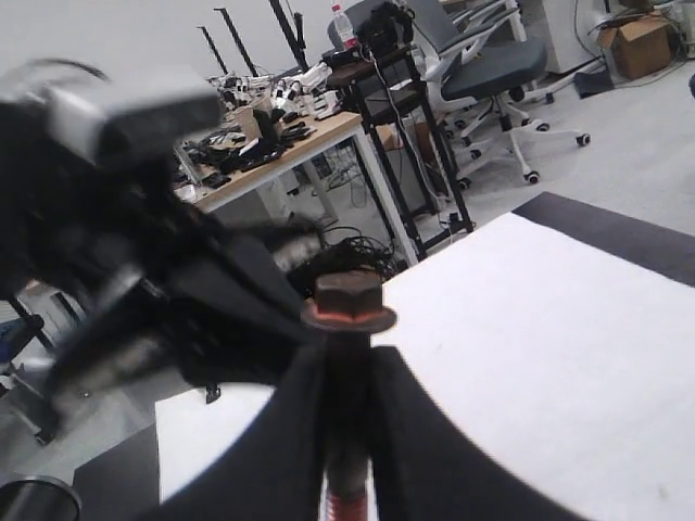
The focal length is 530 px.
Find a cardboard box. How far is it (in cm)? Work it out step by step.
Location: (637, 42)
Edge pixels: (630, 21), (646, 74)
Size in the image = √((646 - 630)² + (74 - 21)²) = 55 px
Actual size ≈ 31.6 cm
Depth = focal length · actual size / size in the image = 530 · 31.6 / 55 = 304.5 cm
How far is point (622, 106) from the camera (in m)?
2.812
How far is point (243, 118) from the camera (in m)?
2.007
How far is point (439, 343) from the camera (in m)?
0.640
